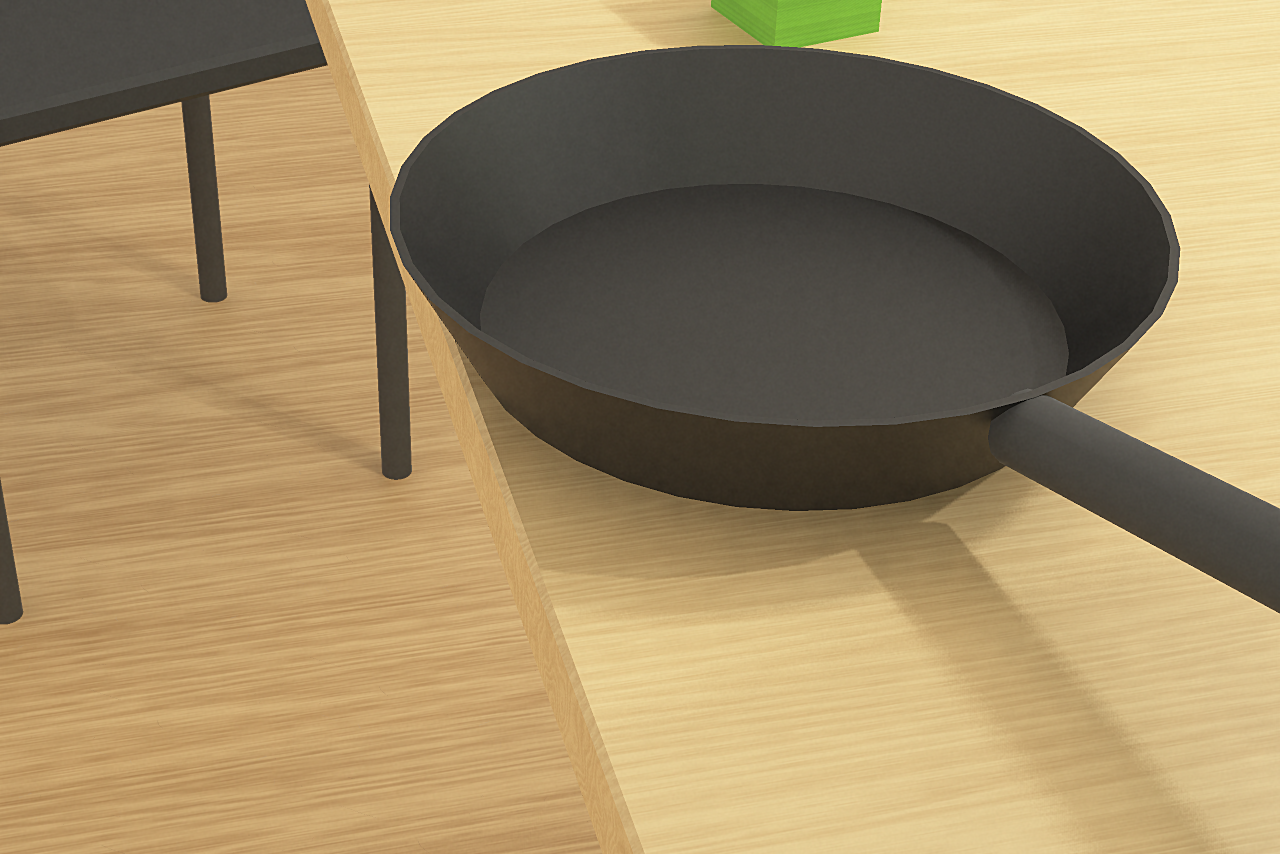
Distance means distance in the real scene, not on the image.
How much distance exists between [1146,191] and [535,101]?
205 mm

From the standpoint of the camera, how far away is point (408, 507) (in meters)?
1.901

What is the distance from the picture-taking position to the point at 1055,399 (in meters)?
0.557

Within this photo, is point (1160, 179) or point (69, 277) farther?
point (69, 277)

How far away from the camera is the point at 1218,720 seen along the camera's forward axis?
51.8 cm

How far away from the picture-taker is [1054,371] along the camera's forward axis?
0.641 m

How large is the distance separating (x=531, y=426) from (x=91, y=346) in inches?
62.77

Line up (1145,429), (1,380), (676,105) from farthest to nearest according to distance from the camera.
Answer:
(1,380), (676,105), (1145,429)

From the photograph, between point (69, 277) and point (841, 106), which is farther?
point (69, 277)

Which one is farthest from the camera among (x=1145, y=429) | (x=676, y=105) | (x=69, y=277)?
(x=69, y=277)

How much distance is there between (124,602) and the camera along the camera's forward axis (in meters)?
1.776

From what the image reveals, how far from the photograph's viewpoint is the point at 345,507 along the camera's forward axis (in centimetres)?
189.8

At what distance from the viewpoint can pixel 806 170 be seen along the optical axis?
2.416ft

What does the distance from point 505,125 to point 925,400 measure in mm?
176

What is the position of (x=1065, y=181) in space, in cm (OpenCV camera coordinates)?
(14.0, -8.1, 68.7)

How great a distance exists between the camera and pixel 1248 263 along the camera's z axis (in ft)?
2.330

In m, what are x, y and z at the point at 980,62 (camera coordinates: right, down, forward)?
(0.137, -0.147, 0.840)

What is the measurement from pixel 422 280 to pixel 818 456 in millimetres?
127

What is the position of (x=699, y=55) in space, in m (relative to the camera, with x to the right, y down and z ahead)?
(0.021, -0.131, 0.732)

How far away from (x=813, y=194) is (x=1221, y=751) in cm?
28.8

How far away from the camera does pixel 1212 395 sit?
0.641 meters

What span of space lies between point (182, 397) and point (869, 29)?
1304 mm

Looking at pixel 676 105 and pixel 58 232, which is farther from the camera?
pixel 58 232
